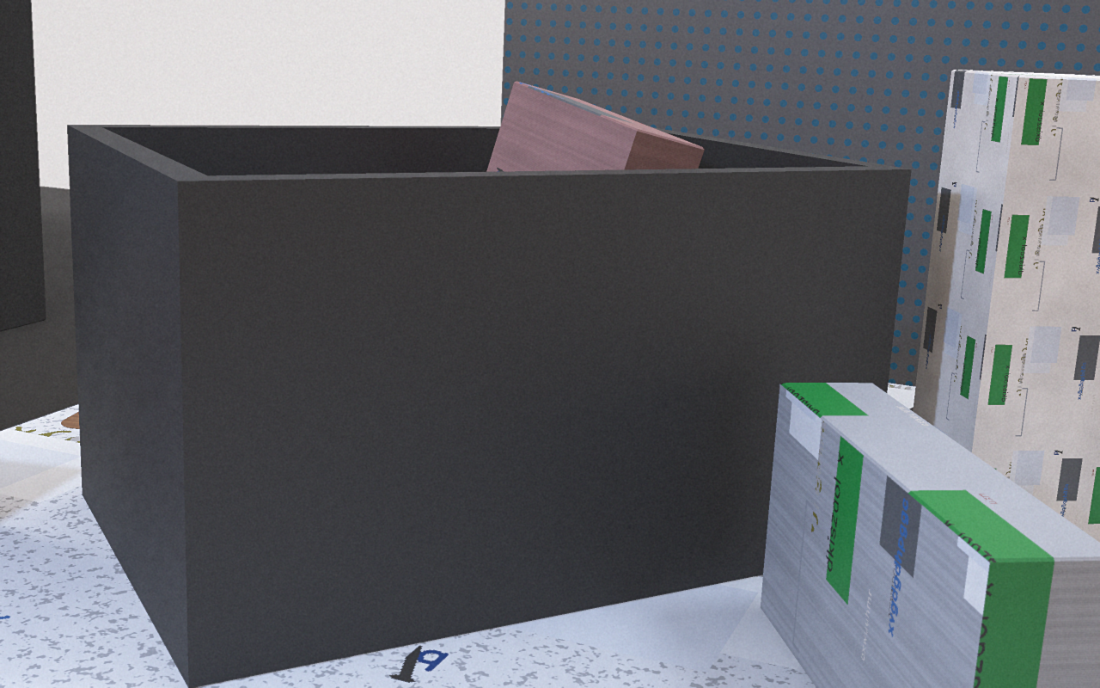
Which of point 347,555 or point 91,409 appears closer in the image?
point 347,555

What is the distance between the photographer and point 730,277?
1.678ft

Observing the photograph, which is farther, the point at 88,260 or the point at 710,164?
the point at 710,164

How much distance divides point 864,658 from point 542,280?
0.168 metres

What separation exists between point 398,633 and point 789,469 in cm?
15.6

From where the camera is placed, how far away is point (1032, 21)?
3.498 feet

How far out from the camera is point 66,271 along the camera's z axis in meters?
4.539

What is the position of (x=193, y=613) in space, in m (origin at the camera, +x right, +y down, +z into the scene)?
(-0.118, 0.089, 0.436)

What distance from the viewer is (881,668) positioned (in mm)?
405

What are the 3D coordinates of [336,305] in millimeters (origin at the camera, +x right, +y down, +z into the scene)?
(-71, -13, 436)

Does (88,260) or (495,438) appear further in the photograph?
(88,260)

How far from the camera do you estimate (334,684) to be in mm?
450

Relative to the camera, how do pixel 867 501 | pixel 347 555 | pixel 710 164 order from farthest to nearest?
1. pixel 710 164
2. pixel 347 555
3. pixel 867 501

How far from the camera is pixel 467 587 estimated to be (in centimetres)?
48.6

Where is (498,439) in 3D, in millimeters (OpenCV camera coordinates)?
(-19, 34, 477)

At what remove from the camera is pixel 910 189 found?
1129mm

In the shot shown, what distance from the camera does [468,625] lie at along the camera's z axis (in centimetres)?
49.0

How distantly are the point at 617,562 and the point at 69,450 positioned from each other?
0.315 m

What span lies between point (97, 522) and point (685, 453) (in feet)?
0.857

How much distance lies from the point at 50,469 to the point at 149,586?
0.187 metres

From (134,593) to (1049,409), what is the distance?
38.0 centimetres

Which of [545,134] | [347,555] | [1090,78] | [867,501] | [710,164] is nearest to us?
[867,501]

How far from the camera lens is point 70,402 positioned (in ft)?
10.001
